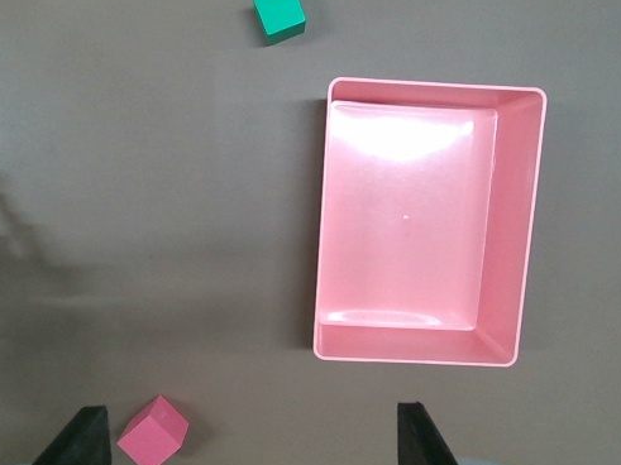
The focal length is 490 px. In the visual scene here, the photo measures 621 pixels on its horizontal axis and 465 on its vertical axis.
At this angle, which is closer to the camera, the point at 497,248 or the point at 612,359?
the point at 497,248

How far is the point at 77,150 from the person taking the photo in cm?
62.2

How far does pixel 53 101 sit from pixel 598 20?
70.4 cm

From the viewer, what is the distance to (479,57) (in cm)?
63.3

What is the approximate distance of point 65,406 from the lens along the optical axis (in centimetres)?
66.9

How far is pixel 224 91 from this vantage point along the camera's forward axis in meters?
0.622

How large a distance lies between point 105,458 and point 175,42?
572 mm

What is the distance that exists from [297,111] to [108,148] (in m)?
0.251

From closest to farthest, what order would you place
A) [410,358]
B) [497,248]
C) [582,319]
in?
[410,358]
[497,248]
[582,319]

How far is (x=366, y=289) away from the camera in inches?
26.20

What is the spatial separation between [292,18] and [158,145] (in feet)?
0.759

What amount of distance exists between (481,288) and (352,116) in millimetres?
287

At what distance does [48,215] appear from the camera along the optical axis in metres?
0.632

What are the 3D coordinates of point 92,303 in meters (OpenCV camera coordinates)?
(-0.297, 0.097, 0.651)

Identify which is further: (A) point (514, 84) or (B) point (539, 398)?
(B) point (539, 398)

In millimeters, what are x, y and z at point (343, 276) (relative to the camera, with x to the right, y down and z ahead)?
(43, 59, 661)

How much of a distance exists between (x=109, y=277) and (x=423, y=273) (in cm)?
42.3

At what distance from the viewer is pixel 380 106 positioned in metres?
0.633

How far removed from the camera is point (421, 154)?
64.4cm

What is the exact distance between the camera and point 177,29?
608 mm

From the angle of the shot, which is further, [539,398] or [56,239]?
[539,398]

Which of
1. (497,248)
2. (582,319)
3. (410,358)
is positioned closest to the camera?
(410,358)

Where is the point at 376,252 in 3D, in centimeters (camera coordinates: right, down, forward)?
(8.7, 2.6, 65.9)
